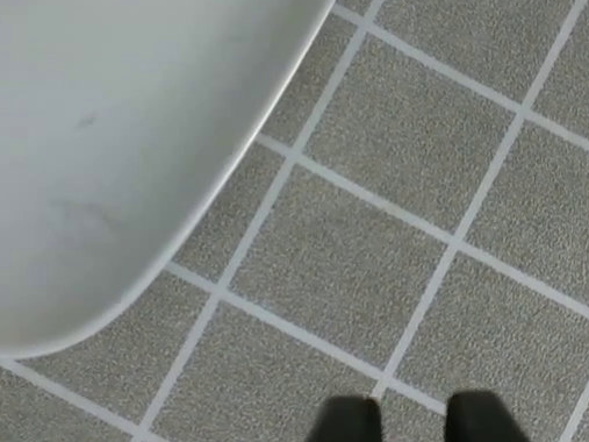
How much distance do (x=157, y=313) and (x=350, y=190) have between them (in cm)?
6.0

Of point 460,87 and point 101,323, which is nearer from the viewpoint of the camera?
point 101,323

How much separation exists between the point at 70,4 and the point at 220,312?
0.09m

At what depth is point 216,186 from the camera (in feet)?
0.86

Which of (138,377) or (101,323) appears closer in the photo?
(101,323)

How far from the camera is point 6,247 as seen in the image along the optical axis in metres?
0.27

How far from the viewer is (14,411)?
0.28 meters

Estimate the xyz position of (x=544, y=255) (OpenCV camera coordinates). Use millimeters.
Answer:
(67, 9, 279)

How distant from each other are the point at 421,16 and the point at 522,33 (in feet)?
0.09

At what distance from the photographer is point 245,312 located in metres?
0.28

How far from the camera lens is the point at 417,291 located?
0.913 feet

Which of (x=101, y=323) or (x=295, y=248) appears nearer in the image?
(x=101, y=323)

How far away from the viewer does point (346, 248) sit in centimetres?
27.9

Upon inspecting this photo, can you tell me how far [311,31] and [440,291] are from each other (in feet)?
0.25

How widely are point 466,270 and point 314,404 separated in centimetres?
5.3

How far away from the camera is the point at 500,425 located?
10.6 cm

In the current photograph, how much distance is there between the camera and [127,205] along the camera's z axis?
27.0 centimetres

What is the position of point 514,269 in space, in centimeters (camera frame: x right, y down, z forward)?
(5.9, 1.3, 27.9)

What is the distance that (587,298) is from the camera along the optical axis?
278mm

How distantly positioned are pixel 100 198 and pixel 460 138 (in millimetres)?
96

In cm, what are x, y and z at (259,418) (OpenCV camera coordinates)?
(-0.9, 5.1, 27.4)
